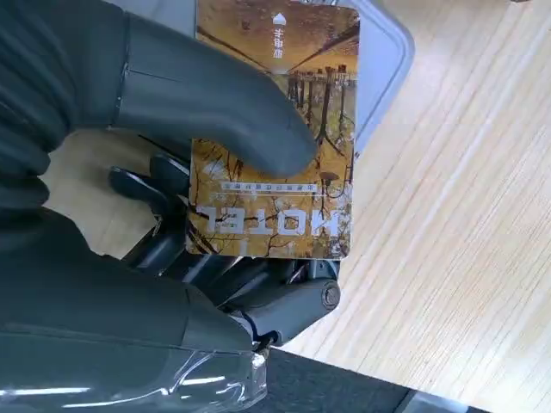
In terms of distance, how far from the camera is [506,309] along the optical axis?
8.71 inches

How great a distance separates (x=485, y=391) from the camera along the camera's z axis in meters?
0.241

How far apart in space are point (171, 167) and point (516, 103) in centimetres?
16.8

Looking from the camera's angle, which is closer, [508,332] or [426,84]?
[426,84]

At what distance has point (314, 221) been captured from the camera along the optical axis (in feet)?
0.383

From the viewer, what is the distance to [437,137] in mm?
174

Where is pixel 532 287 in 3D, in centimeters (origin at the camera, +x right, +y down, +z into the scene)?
(16.2, 5.2, 22.1)

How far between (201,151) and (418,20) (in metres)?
0.112

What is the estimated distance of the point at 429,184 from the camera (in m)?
0.181

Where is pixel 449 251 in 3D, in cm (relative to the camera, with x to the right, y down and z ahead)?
(9.6, 2.5, 19.7)

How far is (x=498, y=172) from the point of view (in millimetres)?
188

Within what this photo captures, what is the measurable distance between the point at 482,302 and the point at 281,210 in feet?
0.551

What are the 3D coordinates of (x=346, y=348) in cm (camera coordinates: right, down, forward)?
(3.9, 7.8, 20.1)

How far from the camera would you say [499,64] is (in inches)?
6.64

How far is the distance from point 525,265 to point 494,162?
0.249ft

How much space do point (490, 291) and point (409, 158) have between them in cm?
10.6

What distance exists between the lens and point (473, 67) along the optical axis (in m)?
0.166

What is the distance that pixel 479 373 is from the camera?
0.234 meters

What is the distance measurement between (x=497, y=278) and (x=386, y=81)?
142 millimetres
